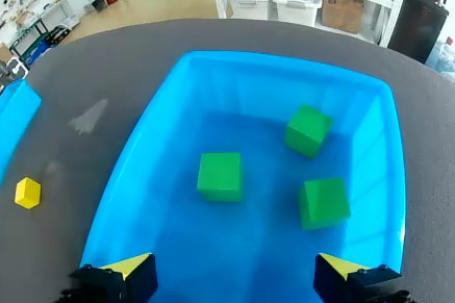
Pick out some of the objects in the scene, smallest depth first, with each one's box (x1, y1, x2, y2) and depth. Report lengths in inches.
- green cube: [299, 178, 351, 230], 5.4 in
- green cube: [197, 153, 243, 202], 6.0 in
- green cube: [285, 105, 332, 158], 6.4 in

